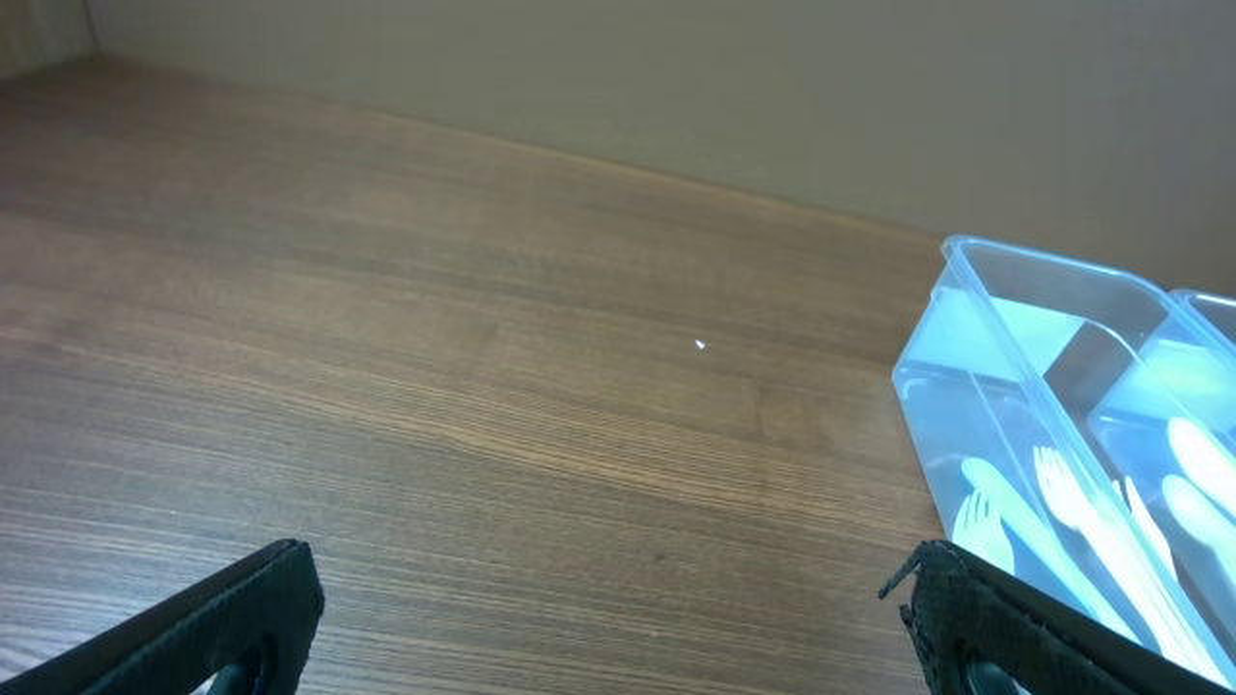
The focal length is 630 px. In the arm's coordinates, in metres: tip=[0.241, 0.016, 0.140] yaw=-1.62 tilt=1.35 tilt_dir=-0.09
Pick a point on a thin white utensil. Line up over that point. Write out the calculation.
Thin white utensil: pixel (1207, 464)
Where the gripper would land: below the picture
Gap right in the picture ≈ 0.328 m
Gap up in the picture ≈ 0.159 m
Picture right, in the arm's axes = (cos(yaw), sin(yaw)) = (cos(-1.62), sin(-1.62)) = (-0.049, -0.999)
Picture up, in the arm's axes = (-sin(yaw), cos(yaw)) = (0.999, -0.049)
Move = gap right × picture right + gap up × picture up = 0.328 × (-0.049, -0.999) + 0.159 × (0.999, -0.049) = (0.143, -0.335) m
New position = tip + move = (0.241, 0.016) + (0.143, -0.335) = (0.384, -0.319) m
Distance to move = √(0.143² + (-0.335)²) = 0.364 m
Already lined up (within 0.02 m)? 0.364 ≥ 0.02, so no
